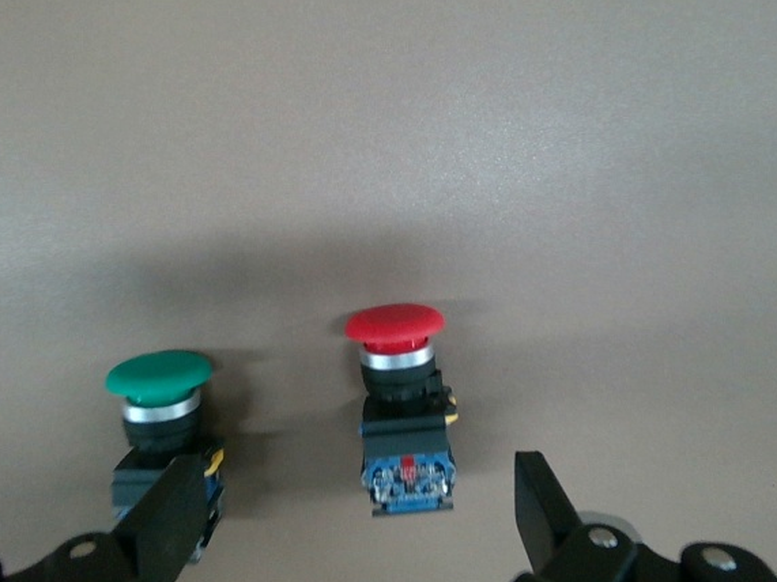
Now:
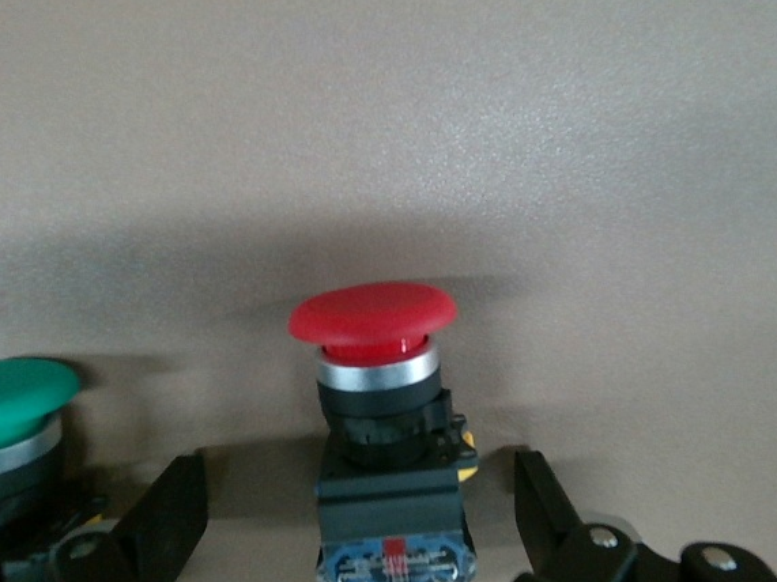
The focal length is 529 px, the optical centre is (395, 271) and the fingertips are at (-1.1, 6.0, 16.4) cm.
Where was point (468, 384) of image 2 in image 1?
[453, 367]
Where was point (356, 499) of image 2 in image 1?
[384, 433]
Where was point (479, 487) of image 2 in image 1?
[461, 434]
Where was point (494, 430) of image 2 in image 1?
[470, 398]
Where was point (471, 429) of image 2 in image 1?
[454, 395]
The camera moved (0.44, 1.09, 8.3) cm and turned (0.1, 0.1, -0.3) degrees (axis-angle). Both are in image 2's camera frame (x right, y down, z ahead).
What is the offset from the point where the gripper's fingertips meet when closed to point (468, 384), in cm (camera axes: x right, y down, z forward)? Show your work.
In image 1: (453, 367)
Lens distortion: small
Without the rotation = (453, 367) rotated by (-0.1, -0.1, 0.3) degrees = (452, 368)
Shift in x = 452 − 468 = -16 px
Pixels from centre = 452 − 395 = 57 px
Depth = (focal length × move right − pixels from centre × move ahead) ÷ shift = (529 × 0.44 − 57 × 8.3) ÷ (-16) = (232.76 − 473.1) ÷ (-16) = -240.34 ÷ (-16) = 15.0 cm
Right of the camera = (x − centre x) × depth ÷ focal length = (468 − 395) × 15.0 ÷ 529 = 2.1 cm
Down from the camera = (y − centre y) × depth ÷ focal length = (384 − 271) × 15.0 ÷ 529 = 3.2 cm
Offset = (right, down, depth) − fingertips = (2.1, 3.2, 15.0) − (-1.1, 6.0, 16.4) = (3.2, -2.8, -1.4) cm
Between the fingers? no
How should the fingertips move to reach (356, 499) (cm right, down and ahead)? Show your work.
In image 1: (384, 433)
Lens distortion: small
Without the rotation = (384, 433) rotated by (-0.1, -0.1, 0.3) degrees = (382, 434)
Shift in y = 434 − 499 = -65 px
Pixels from centre = 434 − 271 = 163 px
Depth = (focal length × move down − pixels from centre × move ahead) ÷ shift = (529 × 1.09 − 163 × 8.3) ÷ (-65) = (576.61 − 1352.9) ÷ (-65) = -776.29 ÷ (-65) = 11.9 cm
Right of the camera = (x − centre x) × depth ÷ focal length = (356 − 395) × 11.9 ÷ 529 = -0.9 cm
Down from the camera = (y − centre y) × depth ÷ focal length = (499 − 271) × 11.9 ÷ 529 = 5.1 cm
Offset = (right, down, depth) − fingertips = (-0.9, 5.1, 11.9) − (-1.1, 6.0, 16.4) = (0.2, -0.9, -4.5) cm
Between the fingers? maybe
